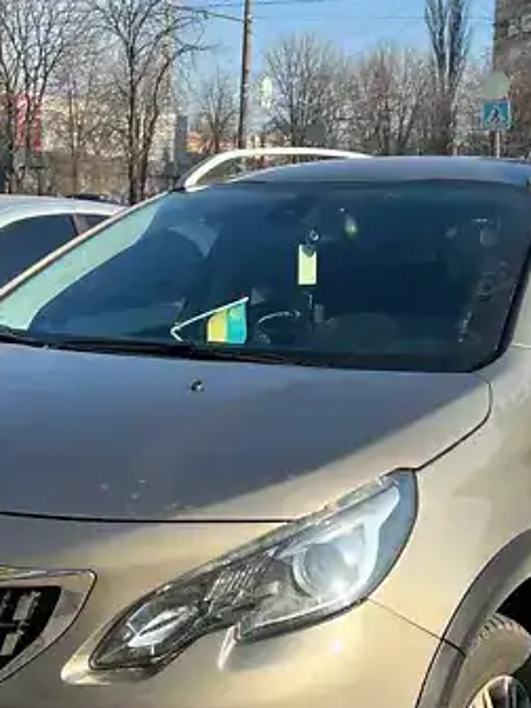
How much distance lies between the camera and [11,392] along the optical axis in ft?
9.55

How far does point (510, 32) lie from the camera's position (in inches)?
1961

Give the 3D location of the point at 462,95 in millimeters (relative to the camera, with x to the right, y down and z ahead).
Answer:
(8647, -11325, 58142)

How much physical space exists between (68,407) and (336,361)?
2.29ft

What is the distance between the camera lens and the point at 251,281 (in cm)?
365

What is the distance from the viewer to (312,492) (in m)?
2.35

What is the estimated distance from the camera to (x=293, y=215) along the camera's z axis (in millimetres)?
3901

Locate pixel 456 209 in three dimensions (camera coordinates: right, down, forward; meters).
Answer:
(0.54, -0.41, 3.74)

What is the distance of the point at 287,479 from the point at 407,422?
1.18 feet

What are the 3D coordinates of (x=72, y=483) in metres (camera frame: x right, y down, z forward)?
(-0.36, 0.24, 2.38)

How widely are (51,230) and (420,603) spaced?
4.48 meters

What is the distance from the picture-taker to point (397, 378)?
9.61 feet

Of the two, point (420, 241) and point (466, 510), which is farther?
point (420, 241)

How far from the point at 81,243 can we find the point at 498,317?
60.3 inches

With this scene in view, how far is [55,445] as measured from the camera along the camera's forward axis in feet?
8.31

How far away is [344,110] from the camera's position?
62630mm

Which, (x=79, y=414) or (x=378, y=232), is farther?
(x=378, y=232)

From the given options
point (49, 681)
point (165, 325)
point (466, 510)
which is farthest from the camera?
point (165, 325)

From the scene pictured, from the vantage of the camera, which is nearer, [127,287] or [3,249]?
[127,287]

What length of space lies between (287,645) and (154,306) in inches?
63.7

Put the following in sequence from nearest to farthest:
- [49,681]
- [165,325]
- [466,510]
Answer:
[49,681], [466,510], [165,325]

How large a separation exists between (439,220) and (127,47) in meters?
44.2

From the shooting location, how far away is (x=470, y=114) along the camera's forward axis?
57027 millimetres
